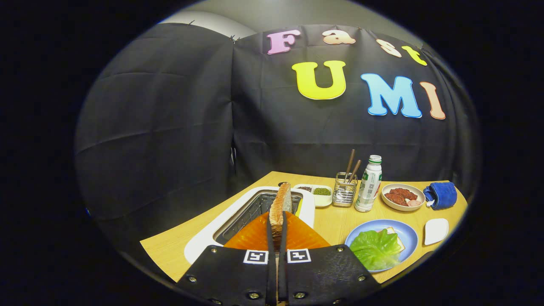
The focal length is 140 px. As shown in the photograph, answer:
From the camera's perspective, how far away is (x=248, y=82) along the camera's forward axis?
0.77 m

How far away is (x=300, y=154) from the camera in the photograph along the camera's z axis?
0.75 metres

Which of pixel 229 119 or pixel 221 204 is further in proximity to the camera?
pixel 229 119

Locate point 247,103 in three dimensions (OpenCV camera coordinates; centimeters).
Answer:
(-18.6, -38.4, 80.6)

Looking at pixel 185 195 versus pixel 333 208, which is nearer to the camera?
pixel 333 208

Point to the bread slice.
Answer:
[280, 208]

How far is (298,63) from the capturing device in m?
0.66

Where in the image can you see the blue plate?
[406,231]

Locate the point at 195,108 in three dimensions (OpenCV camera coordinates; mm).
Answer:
(-449, -302, 624)

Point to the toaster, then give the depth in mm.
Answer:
(238,216), 168 mm

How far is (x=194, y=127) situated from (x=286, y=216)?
28.74 inches

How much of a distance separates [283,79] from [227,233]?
0.87m

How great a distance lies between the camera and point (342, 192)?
1.267 feet

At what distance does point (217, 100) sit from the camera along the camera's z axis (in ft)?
2.43

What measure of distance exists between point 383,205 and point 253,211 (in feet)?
1.45

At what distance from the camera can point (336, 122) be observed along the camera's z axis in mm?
653

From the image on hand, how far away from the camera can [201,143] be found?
27.00 inches

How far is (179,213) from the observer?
21.86 inches

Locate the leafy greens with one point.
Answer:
(375, 248)

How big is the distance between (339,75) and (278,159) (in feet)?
2.29
